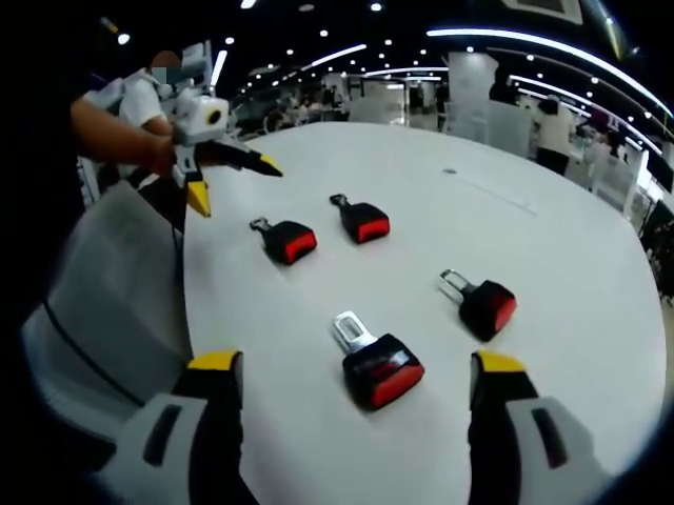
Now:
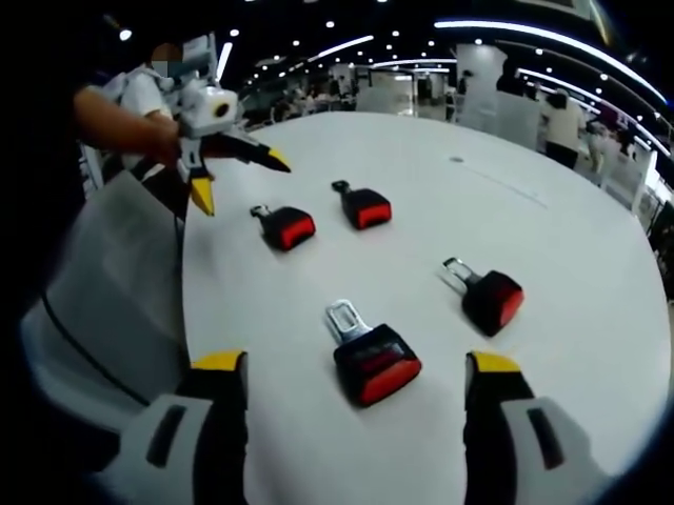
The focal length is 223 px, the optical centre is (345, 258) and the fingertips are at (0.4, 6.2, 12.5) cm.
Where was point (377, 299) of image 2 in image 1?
[377, 310]
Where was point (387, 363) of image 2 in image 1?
[393, 369]
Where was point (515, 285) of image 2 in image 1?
[508, 293]
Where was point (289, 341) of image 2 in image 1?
[296, 352]
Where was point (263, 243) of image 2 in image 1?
[266, 256]
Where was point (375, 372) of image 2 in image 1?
[382, 378]
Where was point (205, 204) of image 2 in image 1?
[202, 205]
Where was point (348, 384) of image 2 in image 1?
[356, 390]
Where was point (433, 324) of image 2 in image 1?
[432, 332]
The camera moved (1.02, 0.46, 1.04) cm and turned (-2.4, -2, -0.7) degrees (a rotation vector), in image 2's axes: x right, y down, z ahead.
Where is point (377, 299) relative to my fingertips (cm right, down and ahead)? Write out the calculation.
In image 1: (377, 310)
Lens distortion: small
Corrected for the turn = (377, 310) rotated by (2.4, 2, 0.7) degrees = (384, 301)
Parallax in x = 384 - 377 = 7 px, too small to triangulate
Depth by eye ≈ 20.1 cm
Right of the camera ≈ 3.0 cm
Down from the camera ≈ 3.8 cm
From the fingertips = (right, down, depth) - fingertips = (3.0, 3.8, 20.1) - (0.4, 6.2, 12.5) = (2.6, -2.4, 7.6) cm
Is that point where the fingertips would close? no
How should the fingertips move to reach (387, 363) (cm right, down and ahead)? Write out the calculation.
In image 1: (393, 369)
Lens distortion: too large to triangulate
Depth by eye ≈ 13.1 cm
Right of the camera ≈ 2.7 cm
Down from the camera ≈ 6.8 cm
From the fingertips = (right, down, depth) - fingertips = (2.7, 6.8, 13.1) - (0.4, 6.2, 12.5) = (2.3, 0.6, 0.6) cm
Is that point where the fingertips would close? maybe
